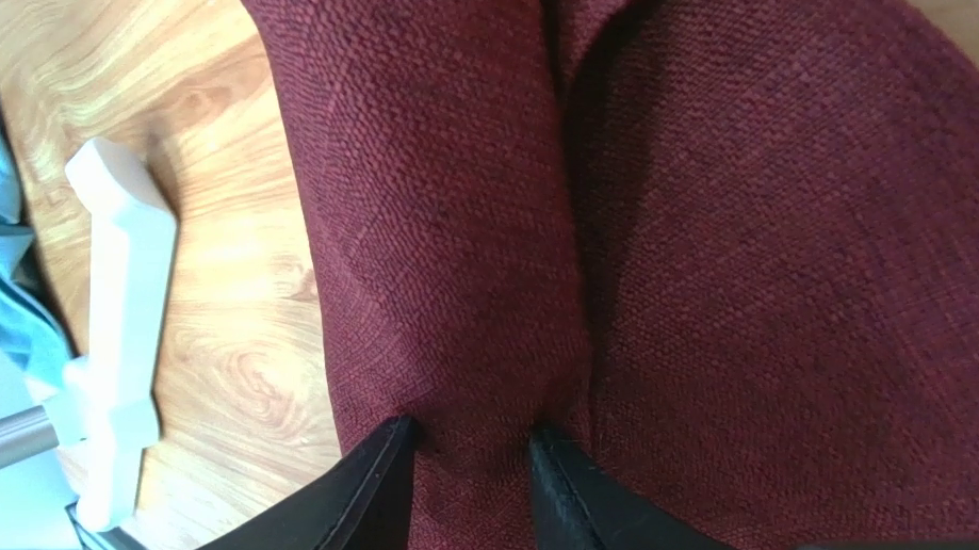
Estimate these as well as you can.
The napkin @ x=832, y=244 right of the gripper? -> yes
Distance of the napkin @ x=832, y=244 from the lens (centimetres)? -> about 9.4 cm
